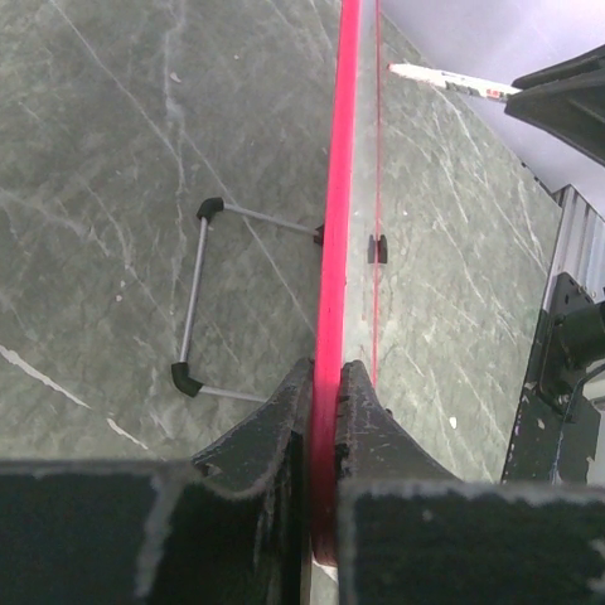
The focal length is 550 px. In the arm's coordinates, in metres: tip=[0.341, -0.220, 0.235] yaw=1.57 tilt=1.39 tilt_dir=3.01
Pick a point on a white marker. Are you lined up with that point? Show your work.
White marker: at (446, 81)
Where the gripper would land if lowered straight down: (118, 477)
Gap right in the image ≈ 0.106 m
Gap up in the image ≈ 0.225 m
Image right, in the arm's axes = (cos(yaw), sin(yaw)) = (cos(1.57), sin(1.57)) = (0.001, 1.000)
Image up, in the arm's axes = (-sin(yaw), cos(yaw)) = (-1.000, 0.001)
Move = gap right × image right + gap up × image up = 0.106 × (0.001, 1.000) + 0.225 × (-1.000, 0.001) = (-0.225, 0.106) m
Goal = tip + move = (0.341, -0.220) + (-0.225, 0.106) = (0.116, -0.114) m
Length of the move = √((-0.225)² + 0.106²) = 0.249 m
Lined up (within 0.02 m)? 0.249 ≥ 0.02, so no
